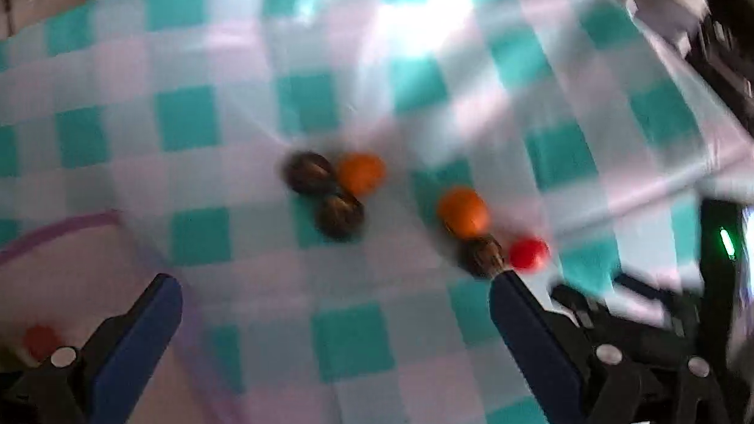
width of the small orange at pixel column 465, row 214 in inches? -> Around 1.5 in across.
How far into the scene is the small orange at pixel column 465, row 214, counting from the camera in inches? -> Depth: 11.8 in.
